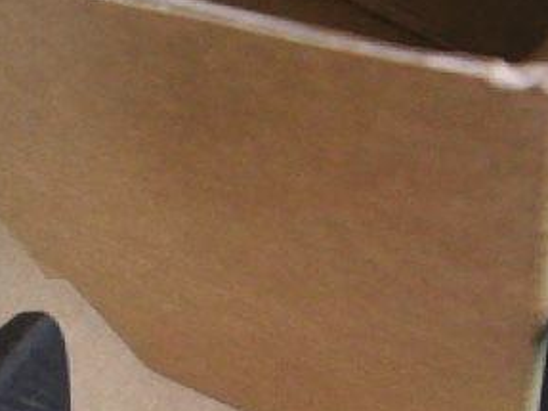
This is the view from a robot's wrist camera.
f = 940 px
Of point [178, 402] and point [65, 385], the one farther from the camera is point [178, 402].
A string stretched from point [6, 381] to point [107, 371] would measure 0.16 metres.
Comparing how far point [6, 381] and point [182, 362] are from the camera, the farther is point [182, 362].
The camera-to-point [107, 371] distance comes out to 0.26 metres.
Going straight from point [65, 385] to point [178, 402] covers 0.14 metres.
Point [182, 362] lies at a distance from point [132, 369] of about 0.04 metres.
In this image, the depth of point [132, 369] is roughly 0.26 metres.
